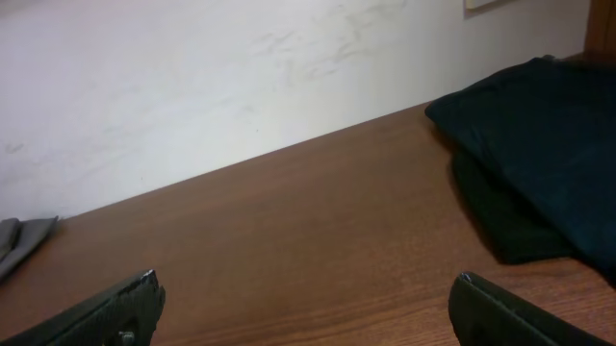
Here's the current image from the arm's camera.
Q1. 1 in wide hole, the dark blackish garment seen at (523, 238) pass or not
Reply YES or NO.
A1. NO

Q2. Give me the depth of the dark blackish garment seen at (523, 238). (Unit: inches)
A2. 10.5

